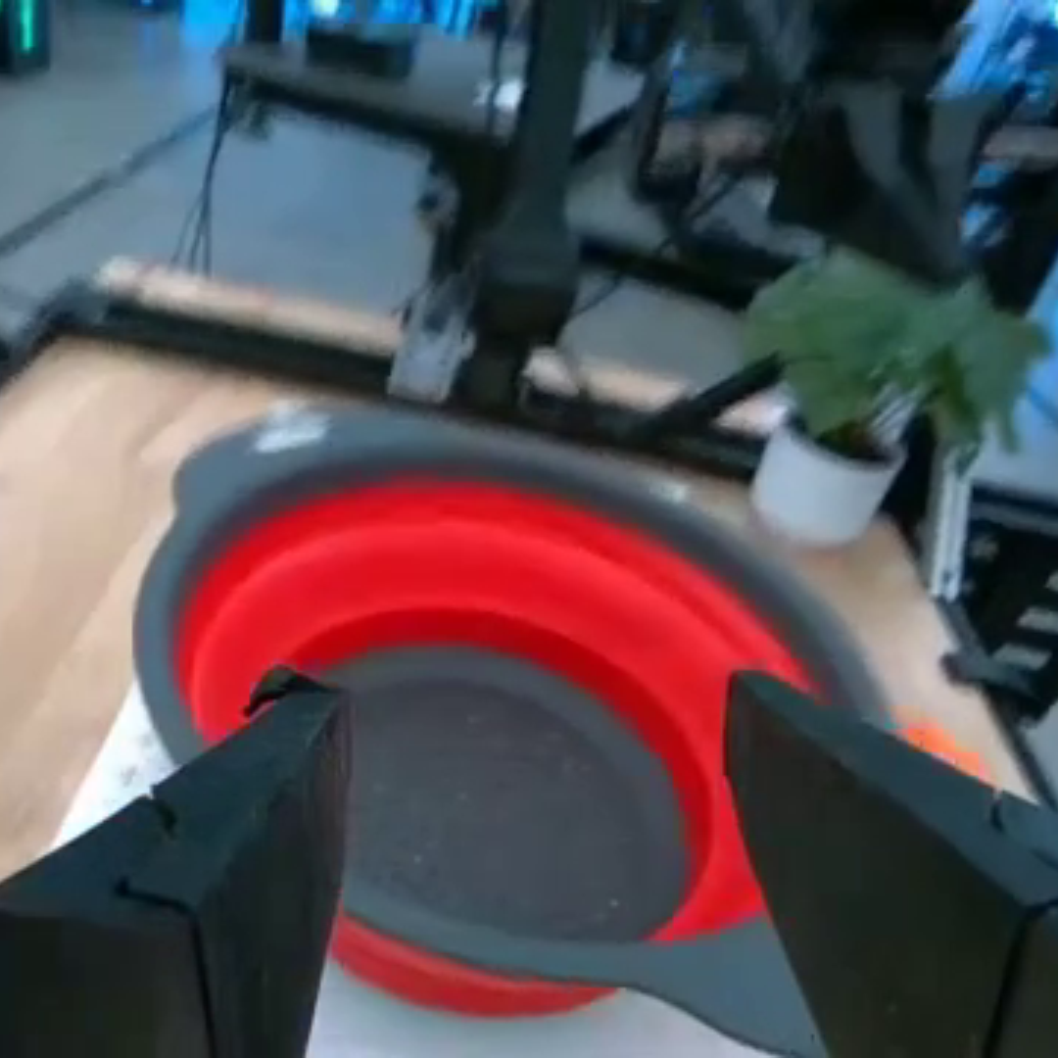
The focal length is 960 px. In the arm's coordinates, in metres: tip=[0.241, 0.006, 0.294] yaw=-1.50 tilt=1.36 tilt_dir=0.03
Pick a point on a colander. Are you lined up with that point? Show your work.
Colander: at (468, 709)
Going straight down, the gripper lands: below the picture
Error right in the picture ≈ 0.027 m
Error up in the picture ≈ 0.170 m
Picture right, in the arm's axes = (cos(yaw), sin(yaw)) = (cos(-1.50), sin(-1.50)) = (0.071, -0.997)
Picture up, in the arm's axes = (-sin(yaw), cos(yaw)) = (0.997, 0.071)
Move = error right × picture right + error up × picture up = 0.027 × (0.071, -0.997) + 0.170 × (0.997, 0.071) = (0.171, -0.015) m
Goal = tip + move = (0.241, 0.006) + (0.171, -0.015) = (0.412, -0.009) m
Length of the move = √(0.171² + (-0.015)²) = 0.172 m
Lined up (within 0.02 m)? 0.172 ≥ 0.02, so no
